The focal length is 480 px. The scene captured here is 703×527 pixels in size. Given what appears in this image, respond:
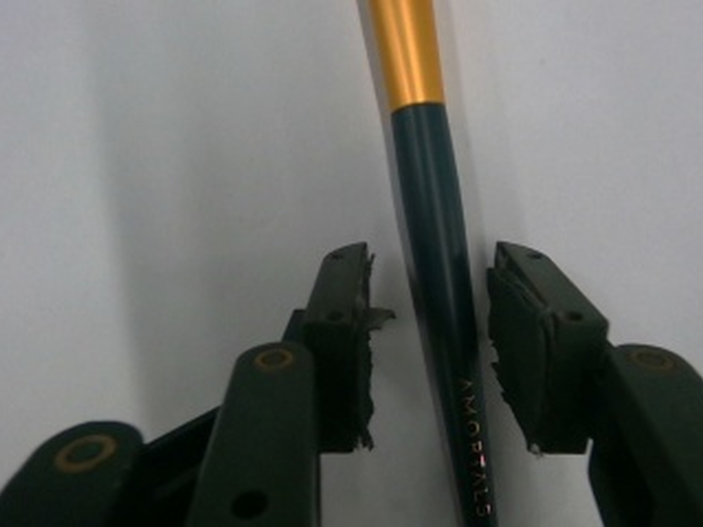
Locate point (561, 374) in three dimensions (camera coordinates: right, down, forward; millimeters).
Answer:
(31, 16, 67)

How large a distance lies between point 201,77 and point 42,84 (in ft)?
0.13

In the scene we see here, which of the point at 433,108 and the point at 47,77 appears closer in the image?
the point at 433,108

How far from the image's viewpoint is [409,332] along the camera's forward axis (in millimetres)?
110

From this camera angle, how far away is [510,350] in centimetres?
8.1

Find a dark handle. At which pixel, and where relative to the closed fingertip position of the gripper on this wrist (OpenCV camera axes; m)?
(427, 165), offset (-0.002, -0.027, -0.012)

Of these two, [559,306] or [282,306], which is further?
[282,306]

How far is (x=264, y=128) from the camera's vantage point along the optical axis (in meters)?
0.12

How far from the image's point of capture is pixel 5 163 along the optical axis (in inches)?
4.79

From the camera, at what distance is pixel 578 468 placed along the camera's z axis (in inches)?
4.16

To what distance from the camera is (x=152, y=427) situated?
0.12m

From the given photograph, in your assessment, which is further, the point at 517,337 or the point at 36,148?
the point at 36,148

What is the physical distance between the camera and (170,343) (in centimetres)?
11.7

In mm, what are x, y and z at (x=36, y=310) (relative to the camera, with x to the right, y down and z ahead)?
(-76, 11, 120)

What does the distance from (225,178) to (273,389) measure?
6.8cm

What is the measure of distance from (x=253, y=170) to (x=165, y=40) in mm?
38

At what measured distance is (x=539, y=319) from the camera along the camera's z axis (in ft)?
0.23

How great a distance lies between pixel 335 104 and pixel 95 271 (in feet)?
0.23
